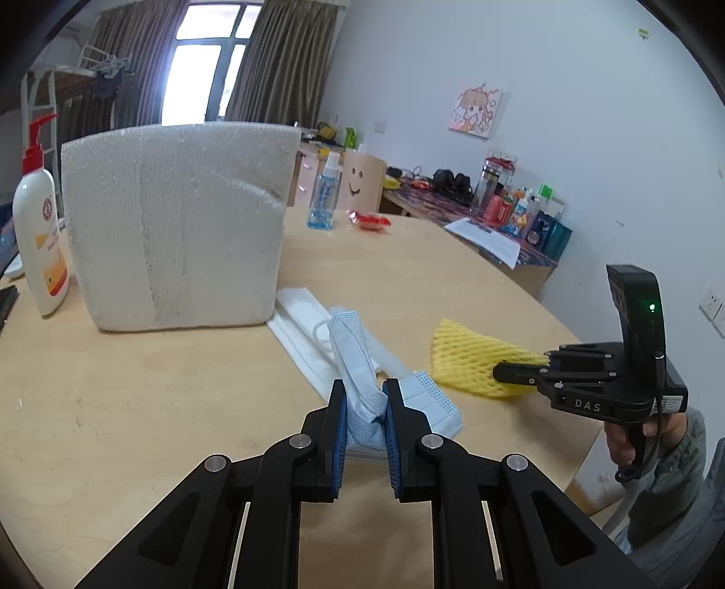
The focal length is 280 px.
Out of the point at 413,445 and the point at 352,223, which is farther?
the point at 352,223

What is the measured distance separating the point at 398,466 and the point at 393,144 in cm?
207.1

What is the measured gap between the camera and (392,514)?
0.437 feet

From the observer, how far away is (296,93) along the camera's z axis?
2.525 metres

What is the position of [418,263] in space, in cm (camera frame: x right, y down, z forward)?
(8.5, -8.1, 42.8)

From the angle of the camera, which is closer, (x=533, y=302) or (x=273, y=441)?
(x=273, y=441)

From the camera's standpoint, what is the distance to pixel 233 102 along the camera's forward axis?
7.478 feet

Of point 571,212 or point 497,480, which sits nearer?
point 497,480

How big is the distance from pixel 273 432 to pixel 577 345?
28.1cm

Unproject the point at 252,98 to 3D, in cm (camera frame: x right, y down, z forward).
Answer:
(-130.7, -253.3, 232.6)

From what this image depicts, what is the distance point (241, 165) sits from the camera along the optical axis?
0.469 ft

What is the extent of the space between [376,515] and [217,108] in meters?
3.886

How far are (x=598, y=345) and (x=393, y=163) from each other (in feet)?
6.132

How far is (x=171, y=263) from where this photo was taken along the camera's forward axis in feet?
0.526

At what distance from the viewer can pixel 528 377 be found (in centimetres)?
19.8

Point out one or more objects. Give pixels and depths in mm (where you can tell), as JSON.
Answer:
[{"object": "cluttered side desk", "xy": [447, 208]}, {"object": "red wrapper", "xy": [369, 221], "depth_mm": 477}, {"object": "blue spray bottle", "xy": [324, 199], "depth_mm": 414}, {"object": "big white foam block", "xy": [176, 222], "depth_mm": 145}, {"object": "light blue face mask", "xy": [353, 348]}, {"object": "lotion pump bottle", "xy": [38, 226]}]

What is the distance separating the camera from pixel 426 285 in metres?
0.374

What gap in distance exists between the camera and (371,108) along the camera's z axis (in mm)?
1860
